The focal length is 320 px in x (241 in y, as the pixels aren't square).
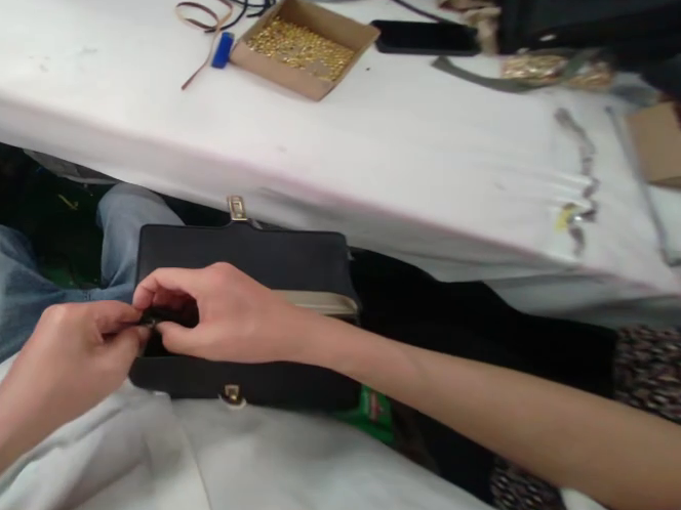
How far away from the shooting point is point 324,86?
41.4cm

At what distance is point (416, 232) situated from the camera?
0.533 meters

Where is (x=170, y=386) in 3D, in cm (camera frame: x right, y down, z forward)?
(-14.5, 17.1, 30.3)

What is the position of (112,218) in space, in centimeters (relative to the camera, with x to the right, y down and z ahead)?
(-30.5, -6.0, 40.2)

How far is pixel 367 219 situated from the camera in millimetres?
492

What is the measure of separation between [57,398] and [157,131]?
35.4 cm

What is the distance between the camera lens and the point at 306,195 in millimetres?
439

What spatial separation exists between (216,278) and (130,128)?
264mm

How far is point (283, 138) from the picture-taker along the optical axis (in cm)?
41.0

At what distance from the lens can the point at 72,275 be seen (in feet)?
2.635

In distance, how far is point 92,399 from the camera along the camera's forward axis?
193mm

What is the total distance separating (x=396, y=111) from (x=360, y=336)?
0.398m

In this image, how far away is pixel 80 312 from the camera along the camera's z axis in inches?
7.87

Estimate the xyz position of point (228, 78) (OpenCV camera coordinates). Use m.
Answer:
(-0.113, -0.303, 0.381)

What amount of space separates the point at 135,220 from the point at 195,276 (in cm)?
23.6

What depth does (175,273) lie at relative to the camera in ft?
0.861
